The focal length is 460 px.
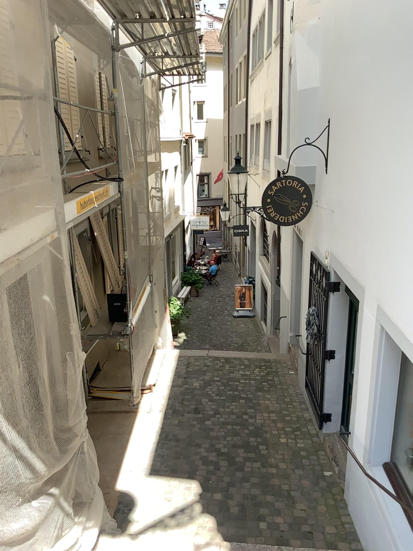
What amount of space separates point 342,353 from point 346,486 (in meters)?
1.25

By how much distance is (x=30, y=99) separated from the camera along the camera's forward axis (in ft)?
8.98

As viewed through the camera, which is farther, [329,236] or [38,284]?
[329,236]

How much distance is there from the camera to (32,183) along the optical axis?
2766mm

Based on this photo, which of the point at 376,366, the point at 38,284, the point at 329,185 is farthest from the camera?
the point at 329,185

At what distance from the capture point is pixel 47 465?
9.88 ft

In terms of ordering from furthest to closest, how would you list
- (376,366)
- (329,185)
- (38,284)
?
(329,185), (376,366), (38,284)

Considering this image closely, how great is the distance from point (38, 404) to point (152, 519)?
213 cm

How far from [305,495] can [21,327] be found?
3497 mm

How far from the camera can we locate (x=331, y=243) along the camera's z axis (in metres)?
4.83

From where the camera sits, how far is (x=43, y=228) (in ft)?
9.77

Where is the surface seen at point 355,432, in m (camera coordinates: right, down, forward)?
(1.35, 1.45, 4.20)

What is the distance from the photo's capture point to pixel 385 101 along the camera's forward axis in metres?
3.23

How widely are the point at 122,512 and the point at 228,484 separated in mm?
1126

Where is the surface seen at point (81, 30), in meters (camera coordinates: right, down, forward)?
(-1.16, -2.25, 4.23)

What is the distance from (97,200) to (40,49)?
1.83 meters

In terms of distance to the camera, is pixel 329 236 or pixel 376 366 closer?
pixel 376 366

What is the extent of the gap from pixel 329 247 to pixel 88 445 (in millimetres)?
3091

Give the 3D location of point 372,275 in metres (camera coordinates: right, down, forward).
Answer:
(1.29, 0.01, 3.60)

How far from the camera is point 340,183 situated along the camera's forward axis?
177 inches

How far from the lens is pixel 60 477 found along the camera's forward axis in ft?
10.8

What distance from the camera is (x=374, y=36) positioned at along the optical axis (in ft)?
11.4
